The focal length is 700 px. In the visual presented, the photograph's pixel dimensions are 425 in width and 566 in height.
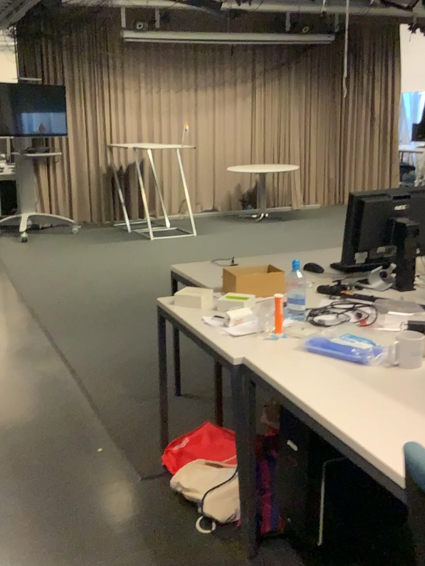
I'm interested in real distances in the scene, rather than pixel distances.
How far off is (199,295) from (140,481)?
0.82 m

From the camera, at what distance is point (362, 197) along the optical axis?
3134 mm

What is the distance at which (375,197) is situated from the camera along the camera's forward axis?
3137mm

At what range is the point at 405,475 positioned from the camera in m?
1.23

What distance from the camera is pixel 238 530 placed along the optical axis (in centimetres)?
255

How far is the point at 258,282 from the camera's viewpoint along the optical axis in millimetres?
3143

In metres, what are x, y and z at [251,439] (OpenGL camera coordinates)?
(0.13, -0.52, -2.37)

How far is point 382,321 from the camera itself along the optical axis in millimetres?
2653

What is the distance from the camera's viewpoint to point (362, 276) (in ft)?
10.3

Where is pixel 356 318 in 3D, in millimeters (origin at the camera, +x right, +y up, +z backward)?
(544, -133, -2686)

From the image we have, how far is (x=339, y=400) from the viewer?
2007 mm

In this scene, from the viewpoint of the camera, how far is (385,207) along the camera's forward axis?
3131 millimetres

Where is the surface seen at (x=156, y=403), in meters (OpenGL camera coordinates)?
(-0.28, -0.60, -3.50)
